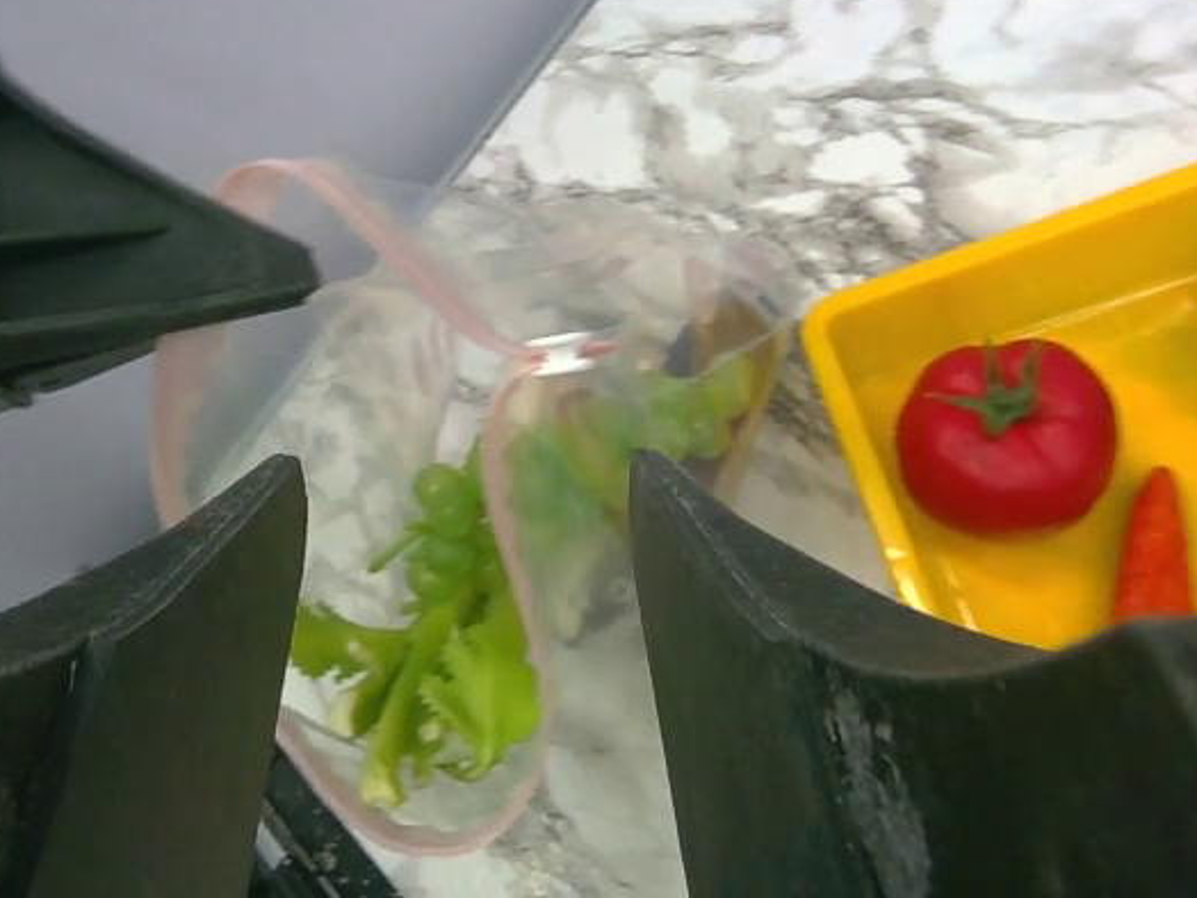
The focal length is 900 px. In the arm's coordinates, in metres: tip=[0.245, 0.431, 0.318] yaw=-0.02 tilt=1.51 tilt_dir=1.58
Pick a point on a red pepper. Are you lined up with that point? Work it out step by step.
Red pepper: at (1157, 543)
Spot straight below the gripper: (818, 784)
Offset right in the image ≈ 0.143 m
Offset up in the image ≈ 0.065 m
Image right, in the arm's axes = (cos(yaw), sin(yaw)) = (cos(-0.02), sin(-0.02)) = (1.000, -0.020)
Image up, in the arm's axes = (-sin(yaw), cos(yaw)) = (0.020, 1.000)
Move = offset right × image right + offset up × image up = 0.143 × (1.000, -0.020) + 0.065 × (0.020, 1.000) = (0.144, 0.062) m
Target = tip + move = (0.245, 0.431) + (0.144, 0.062) = (0.389, 0.493) m
Length of the move = √(0.144² + 0.062²) = 0.157 m
Lined up (within 0.02 m)? 0.157 ≥ 0.02, so no
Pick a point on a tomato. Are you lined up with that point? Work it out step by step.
Tomato: at (1004, 429)
Spot straight below the gripper: (818, 784)
Offset right in the image ≈ 0.103 m
Offset up in the image ≈ 0.101 m
Image right, in the arm's axes = (cos(yaw), sin(yaw)) = (cos(-0.02), sin(-0.02)) = (1.000, -0.020)
Image up, in the arm's axes = (-sin(yaw), cos(yaw)) = (0.020, 1.000)
Move = offset right × image right + offset up × image up = 0.103 × (1.000, -0.020) + 0.101 × (0.020, 1.000) = (0.105, 0.099) m
Target = tip + move = (0.245, 0.431) + (0.105, 0.099) = (0.350, 0.530) m
Length of the move = √(0.105² + 0.099²) = 0.144 m
Lined up (within 0.02 m)? 0.144 ≥ 0.02, so no
